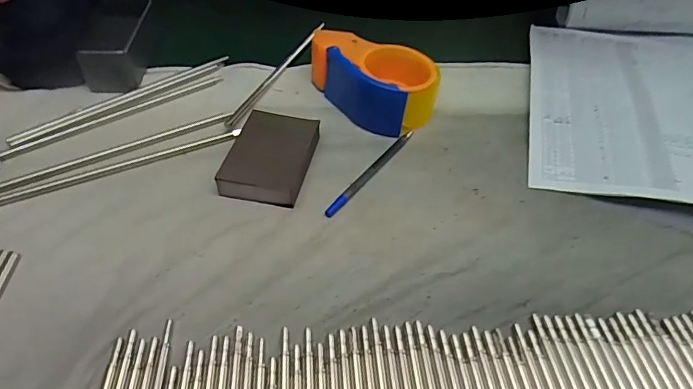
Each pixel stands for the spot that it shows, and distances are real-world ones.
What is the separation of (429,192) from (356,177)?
0.069 metres

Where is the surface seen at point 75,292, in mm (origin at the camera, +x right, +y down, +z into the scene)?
(-201, 72, 344)

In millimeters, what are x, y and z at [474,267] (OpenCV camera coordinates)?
(101, 58, 367)

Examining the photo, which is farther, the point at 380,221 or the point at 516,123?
the point at 516,123

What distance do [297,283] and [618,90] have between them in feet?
1.350

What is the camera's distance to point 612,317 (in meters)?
0.341

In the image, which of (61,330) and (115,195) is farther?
(115,195)

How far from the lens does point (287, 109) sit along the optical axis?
1.636ft

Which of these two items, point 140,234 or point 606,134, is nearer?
point 140,234

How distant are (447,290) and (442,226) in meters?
0.062

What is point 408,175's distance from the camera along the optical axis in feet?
1.437

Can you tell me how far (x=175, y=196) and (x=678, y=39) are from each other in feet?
2.153

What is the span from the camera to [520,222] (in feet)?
1.318

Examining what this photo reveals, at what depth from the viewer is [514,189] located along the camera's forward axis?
43.2 cm

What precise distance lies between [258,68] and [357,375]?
0.377 metres

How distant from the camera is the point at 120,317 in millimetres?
328

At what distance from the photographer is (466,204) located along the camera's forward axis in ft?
1.358

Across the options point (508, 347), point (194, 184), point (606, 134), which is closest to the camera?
point (508, 347)

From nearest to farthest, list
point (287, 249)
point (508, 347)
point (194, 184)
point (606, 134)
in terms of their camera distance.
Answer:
point (508, 347), point (287, 249), point (194, 184), point (606, 134)

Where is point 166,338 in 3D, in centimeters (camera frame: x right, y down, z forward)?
(-12.5, 10.0, 32.1)

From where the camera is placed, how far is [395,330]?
328mm

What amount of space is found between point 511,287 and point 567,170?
5.96 inches

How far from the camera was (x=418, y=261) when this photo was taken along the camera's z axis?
36.9 centimetres
